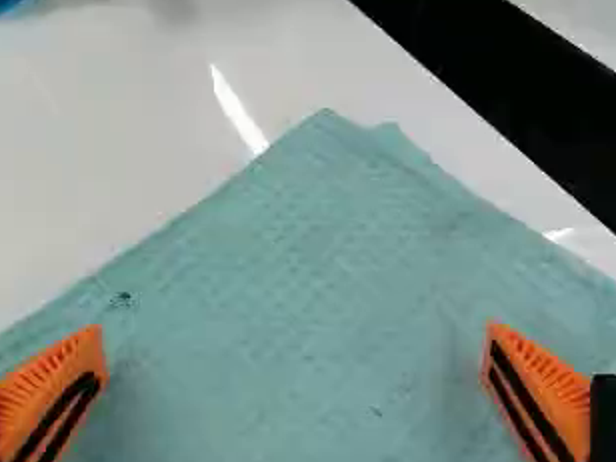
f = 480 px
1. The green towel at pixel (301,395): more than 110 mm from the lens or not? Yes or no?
Yes.
